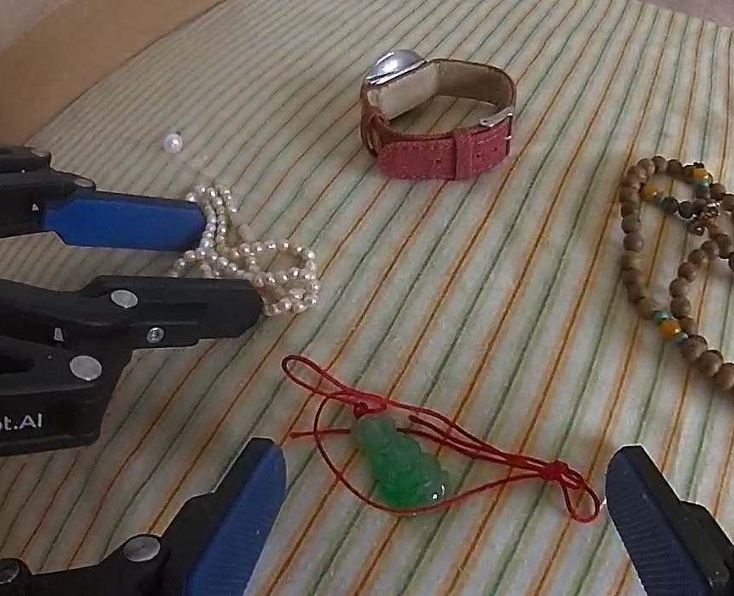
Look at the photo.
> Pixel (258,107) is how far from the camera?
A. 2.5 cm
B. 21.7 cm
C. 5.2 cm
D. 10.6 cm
B
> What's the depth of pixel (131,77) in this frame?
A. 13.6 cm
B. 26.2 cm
B
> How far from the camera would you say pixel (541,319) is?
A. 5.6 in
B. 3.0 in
A
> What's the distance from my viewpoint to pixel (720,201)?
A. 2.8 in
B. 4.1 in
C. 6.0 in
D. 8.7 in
C
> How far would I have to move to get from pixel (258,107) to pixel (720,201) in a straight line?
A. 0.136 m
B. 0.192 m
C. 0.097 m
B
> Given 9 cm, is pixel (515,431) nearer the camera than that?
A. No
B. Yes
A
